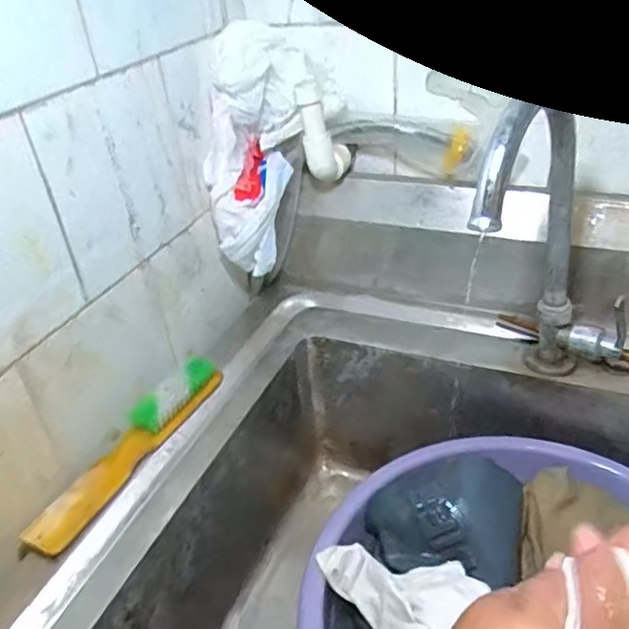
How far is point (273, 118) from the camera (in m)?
0.537
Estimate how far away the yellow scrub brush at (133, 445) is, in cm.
49.4
